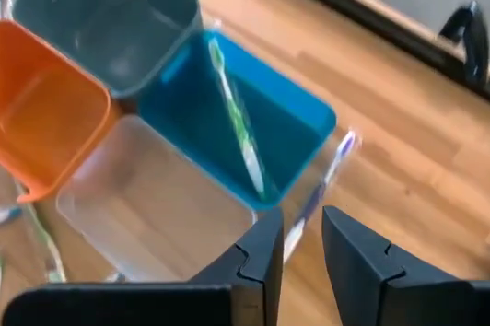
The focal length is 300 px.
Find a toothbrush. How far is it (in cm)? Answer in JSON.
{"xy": [261, 182], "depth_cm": 34.4}
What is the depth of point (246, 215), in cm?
35.5
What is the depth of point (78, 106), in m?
0.40
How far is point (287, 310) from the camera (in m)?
0.33
